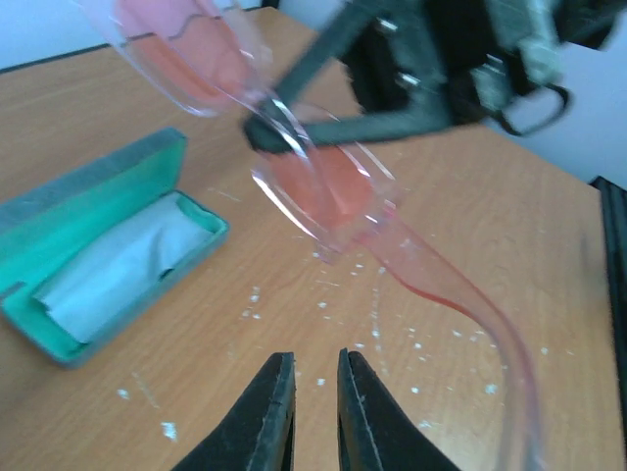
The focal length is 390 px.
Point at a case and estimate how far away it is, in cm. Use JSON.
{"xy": [53, 221], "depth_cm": 23.7}
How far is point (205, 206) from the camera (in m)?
0.368
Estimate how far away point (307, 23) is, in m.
0.795
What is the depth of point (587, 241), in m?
0.539
